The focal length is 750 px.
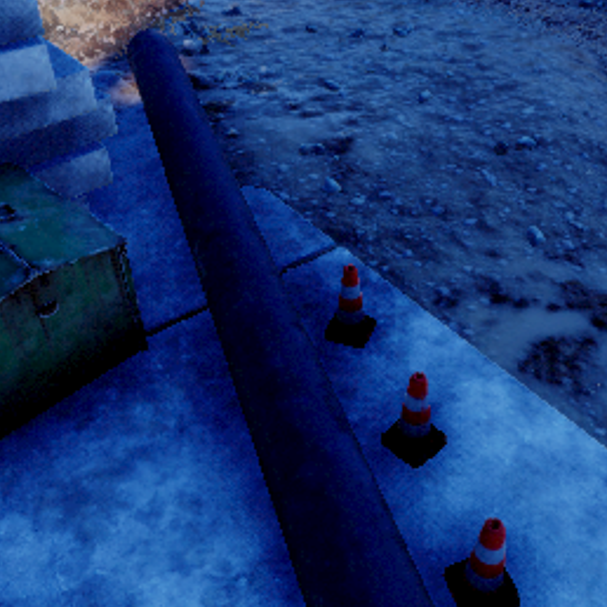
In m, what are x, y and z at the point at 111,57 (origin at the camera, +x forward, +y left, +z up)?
(8.13, 2.09, 2.70)

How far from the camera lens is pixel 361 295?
4560mm

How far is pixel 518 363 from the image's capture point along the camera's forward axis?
450 cm

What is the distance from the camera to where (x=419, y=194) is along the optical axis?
19.5 feet

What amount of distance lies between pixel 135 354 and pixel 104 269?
2.30 feet

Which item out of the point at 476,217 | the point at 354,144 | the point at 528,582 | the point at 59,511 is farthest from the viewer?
the point at 354,144

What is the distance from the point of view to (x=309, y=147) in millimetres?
6335

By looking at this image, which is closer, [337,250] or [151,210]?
[337,250]

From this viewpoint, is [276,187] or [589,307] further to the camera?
[276,187]

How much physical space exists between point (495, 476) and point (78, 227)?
8.62ft

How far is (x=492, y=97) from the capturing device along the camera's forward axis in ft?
22.6

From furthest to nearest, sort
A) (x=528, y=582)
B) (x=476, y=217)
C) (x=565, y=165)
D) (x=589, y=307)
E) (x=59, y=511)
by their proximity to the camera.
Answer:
(x=565, y=165)
(x=476, y=217)
(x=589, y=307)
(x=59, y=511)
(x=528, y=582)

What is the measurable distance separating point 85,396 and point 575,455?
2735mm

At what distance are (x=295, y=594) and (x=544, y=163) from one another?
13.4 feet

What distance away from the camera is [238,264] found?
178 inches

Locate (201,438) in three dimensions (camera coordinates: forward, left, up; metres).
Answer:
(4.14, 0.56, -0.73)

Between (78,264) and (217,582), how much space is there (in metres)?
1.76

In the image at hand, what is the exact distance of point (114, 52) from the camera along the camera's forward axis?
26.9 feet

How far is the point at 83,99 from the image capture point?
5.15 m

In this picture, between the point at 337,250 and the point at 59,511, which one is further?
the point at 337,250

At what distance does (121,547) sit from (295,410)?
1.06m

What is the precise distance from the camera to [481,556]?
3193 millimetres

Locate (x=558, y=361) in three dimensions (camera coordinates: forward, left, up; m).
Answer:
(4.50, -1.53, -0.33)
